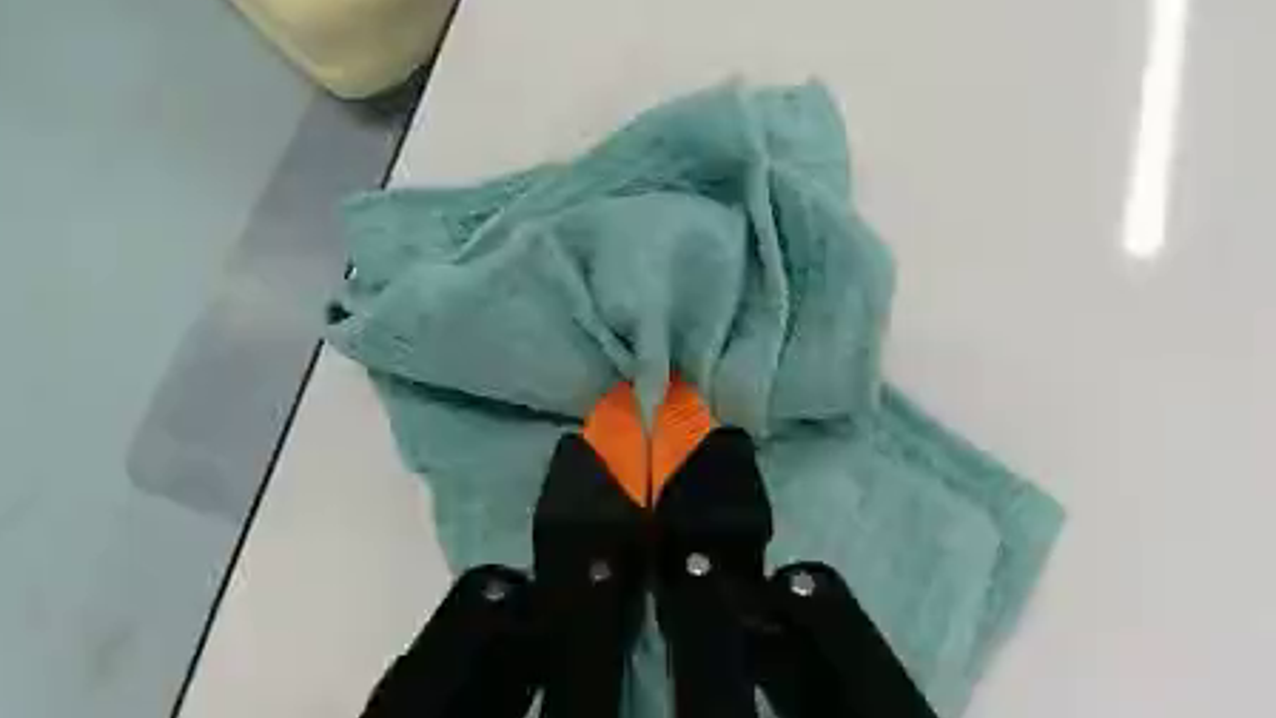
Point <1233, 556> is 0.0 centimeters above the table.
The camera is 21.8 centimeters above the table.
